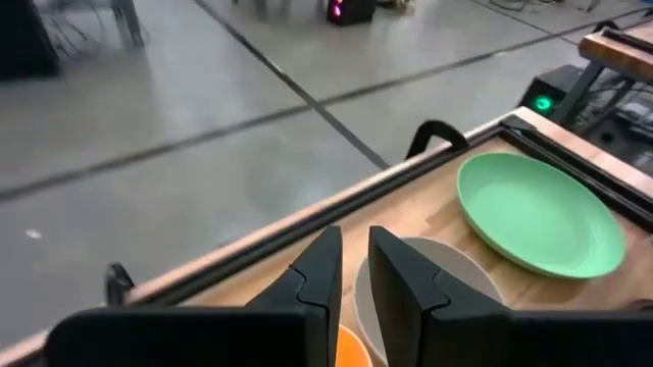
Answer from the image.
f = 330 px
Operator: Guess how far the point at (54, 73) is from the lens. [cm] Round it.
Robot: approx. 225 centimetres
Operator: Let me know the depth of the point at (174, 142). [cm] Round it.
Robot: approx. 193 centimetres
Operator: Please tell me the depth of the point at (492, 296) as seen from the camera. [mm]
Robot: approx. 366 millimetres
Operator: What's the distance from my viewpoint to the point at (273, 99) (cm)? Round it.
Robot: approx. 240 centimetres
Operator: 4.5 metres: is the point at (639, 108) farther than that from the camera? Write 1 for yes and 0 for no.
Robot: 0
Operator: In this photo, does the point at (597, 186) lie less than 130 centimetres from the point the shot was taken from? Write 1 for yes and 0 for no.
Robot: 1
